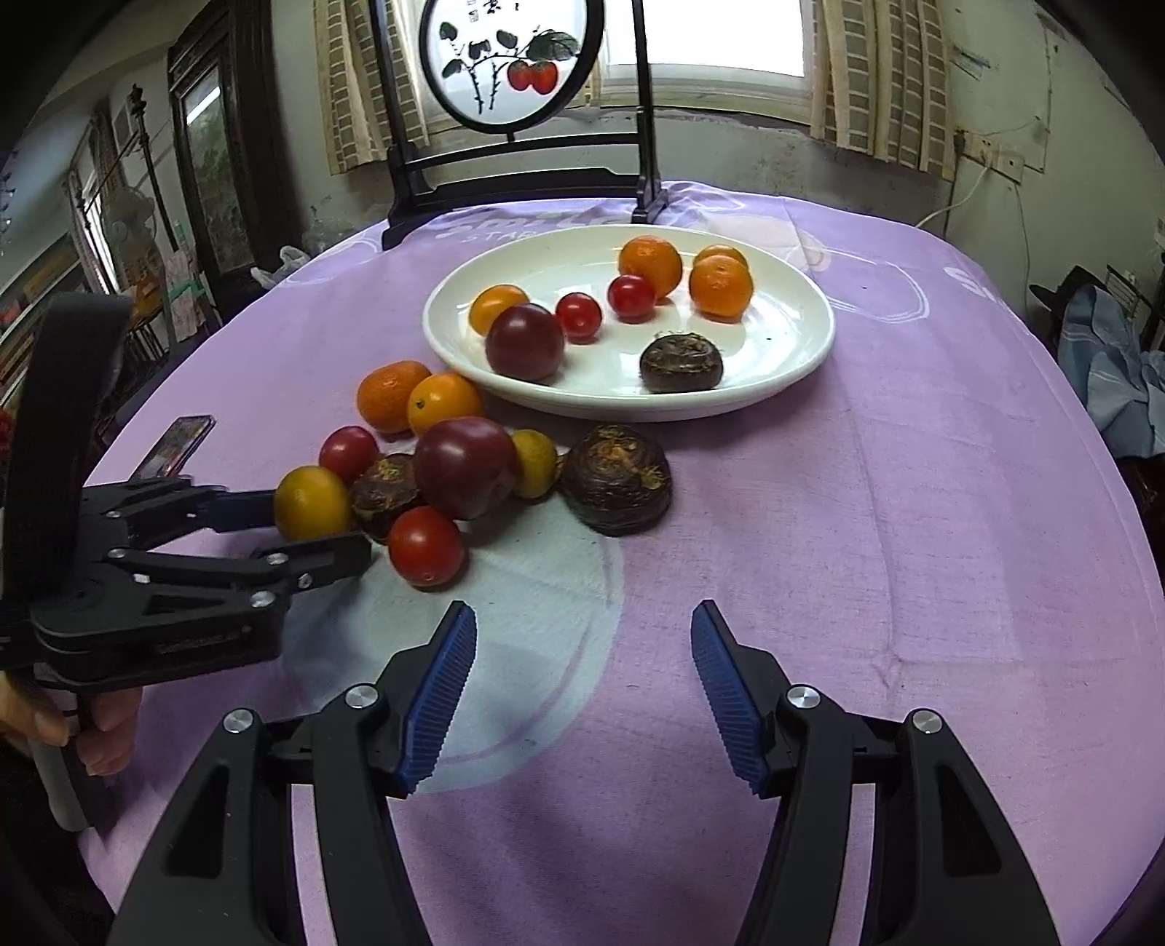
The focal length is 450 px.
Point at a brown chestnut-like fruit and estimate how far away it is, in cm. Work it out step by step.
Pixel: (617, 474)
Edge pixels: (572, 447), (662, 515)
Apparent size = sqrt((662 - 572)**2 + (515 - 447)**2) = 113 px
Actual size ~ 4.4 cm
Depth = focal length * actual size / apparent size = 450 * 4.4 / 113 = 17.5 cm
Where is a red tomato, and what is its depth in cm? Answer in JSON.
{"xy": [427, 550], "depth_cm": 15.3}
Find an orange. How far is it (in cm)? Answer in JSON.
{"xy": [649, 257], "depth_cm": 26.3}
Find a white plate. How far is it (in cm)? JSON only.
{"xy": [783, 336], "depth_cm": 25.1}
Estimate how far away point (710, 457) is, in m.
0.199
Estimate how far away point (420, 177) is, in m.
0.502
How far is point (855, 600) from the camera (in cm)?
14.4
